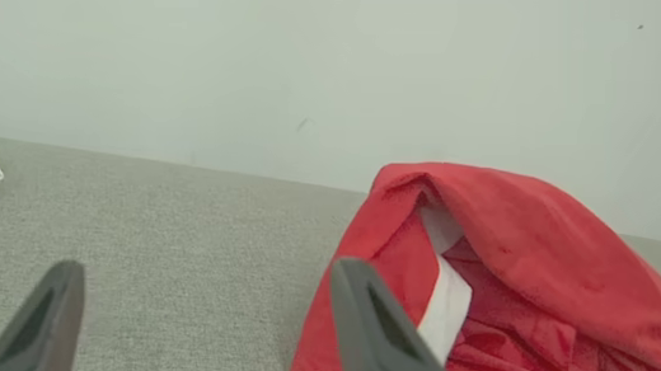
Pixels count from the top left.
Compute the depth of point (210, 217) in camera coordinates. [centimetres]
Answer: 39.3
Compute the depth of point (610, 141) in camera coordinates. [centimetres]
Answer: 88.5
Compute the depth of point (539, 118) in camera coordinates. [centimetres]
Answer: 84.0
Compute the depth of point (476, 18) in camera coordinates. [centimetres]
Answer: 76.6
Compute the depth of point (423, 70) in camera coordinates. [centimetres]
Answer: 77.1
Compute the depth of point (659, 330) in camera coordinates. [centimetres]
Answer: 33.5
